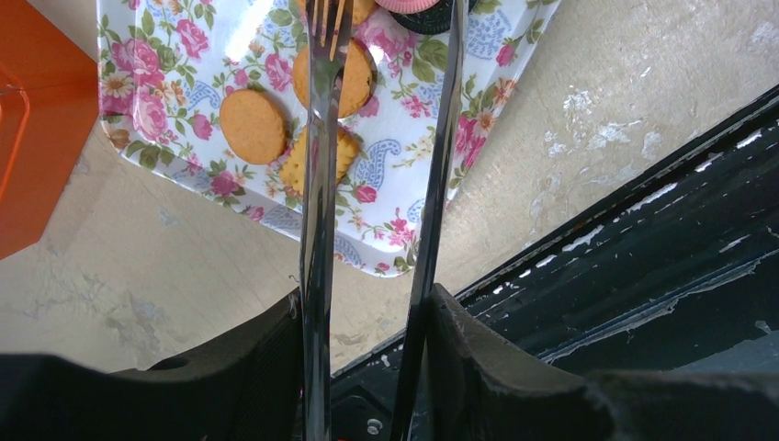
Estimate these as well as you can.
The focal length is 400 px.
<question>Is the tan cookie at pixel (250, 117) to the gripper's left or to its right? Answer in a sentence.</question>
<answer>In this image, the tan cookie at pixel (250, 117) sits on the gripper's left.</answer>
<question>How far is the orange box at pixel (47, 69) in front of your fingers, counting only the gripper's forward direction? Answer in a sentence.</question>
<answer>For the fingertips to be even with the orange box at pixel (47, 69), the arm must advance 4.9 inches.</answer>
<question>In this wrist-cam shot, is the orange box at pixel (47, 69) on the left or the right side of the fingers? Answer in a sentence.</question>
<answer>With the gripper as reference, the orange box at pixel (47, 69) sits to the left.</answer>
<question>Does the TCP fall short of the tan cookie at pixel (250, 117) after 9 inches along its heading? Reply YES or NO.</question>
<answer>NO.</answer>
